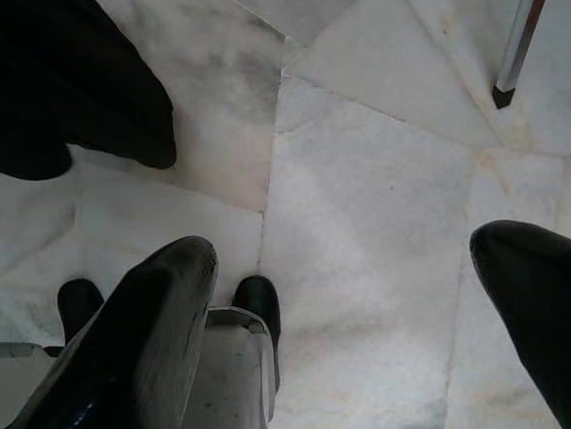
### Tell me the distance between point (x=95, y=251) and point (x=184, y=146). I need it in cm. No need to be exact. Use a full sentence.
The distance from point (x=95, y=251) to point (x=184, y=146) is 22 cm.

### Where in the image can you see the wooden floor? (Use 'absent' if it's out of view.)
absent

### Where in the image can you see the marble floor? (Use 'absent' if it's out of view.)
(x=364, y=179)

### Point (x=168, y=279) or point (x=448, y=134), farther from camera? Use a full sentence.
Seen from the camera, of point (x=168, y=279) and point (x=448, y=134) the further one is point (x=448, y=134).

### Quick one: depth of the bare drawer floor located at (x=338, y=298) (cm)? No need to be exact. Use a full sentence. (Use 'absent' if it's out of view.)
absent

